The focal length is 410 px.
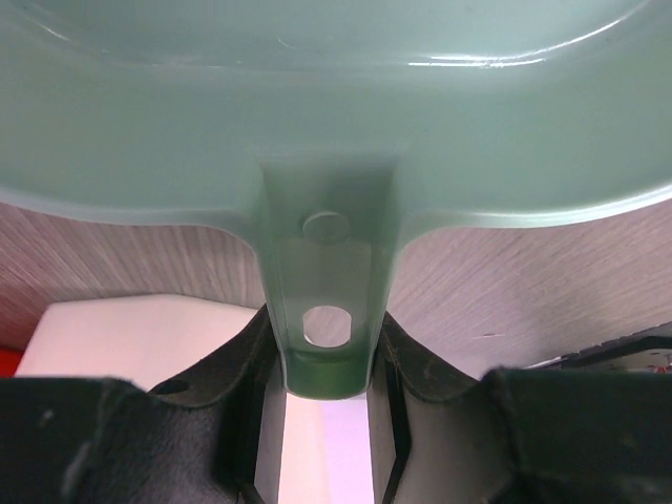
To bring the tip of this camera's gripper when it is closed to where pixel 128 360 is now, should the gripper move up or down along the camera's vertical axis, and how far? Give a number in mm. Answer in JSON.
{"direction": "down", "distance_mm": 29}

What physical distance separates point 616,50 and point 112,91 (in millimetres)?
95

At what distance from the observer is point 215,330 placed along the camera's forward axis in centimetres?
19.6

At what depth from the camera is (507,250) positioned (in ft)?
0.520

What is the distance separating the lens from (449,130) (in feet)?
0.258

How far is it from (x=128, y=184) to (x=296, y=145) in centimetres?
2.9

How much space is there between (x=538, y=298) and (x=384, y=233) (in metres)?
0.161

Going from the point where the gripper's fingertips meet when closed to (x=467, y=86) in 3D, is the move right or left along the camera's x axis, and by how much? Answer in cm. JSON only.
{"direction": "right", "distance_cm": 2.9}

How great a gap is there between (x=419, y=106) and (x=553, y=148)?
26 mm

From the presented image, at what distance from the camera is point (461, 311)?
0.735 ft

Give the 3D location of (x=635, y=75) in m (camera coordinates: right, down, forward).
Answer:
(0.055, -0.033, 0.075)

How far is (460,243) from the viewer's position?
0.152 m

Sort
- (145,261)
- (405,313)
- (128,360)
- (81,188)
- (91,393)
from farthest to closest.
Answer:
(405,313) > (128,360) > (145,261) > (81,188) > (91,393)

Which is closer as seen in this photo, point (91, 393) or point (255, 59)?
point (91, 393)

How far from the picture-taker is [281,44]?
76 millimetres

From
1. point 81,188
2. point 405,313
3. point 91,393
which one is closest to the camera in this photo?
point 91,393

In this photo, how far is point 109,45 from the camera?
0.075m

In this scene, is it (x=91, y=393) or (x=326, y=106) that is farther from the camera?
(x=326, y=106)

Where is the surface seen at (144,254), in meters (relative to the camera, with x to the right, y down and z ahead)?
(-0.072, 0.000, 0.154)

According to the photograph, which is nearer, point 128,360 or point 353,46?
point 353,46

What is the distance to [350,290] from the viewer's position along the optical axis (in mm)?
97

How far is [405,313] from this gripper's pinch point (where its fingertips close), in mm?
87

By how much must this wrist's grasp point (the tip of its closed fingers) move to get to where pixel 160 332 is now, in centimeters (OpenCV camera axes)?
(-7.7, 1.7, 3.8)

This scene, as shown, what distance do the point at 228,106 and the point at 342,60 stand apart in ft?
0.079

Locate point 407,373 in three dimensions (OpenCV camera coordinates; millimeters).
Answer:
(13, 23, 78)

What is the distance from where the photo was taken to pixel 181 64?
7.8 centimetres

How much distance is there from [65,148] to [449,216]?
6.7cm
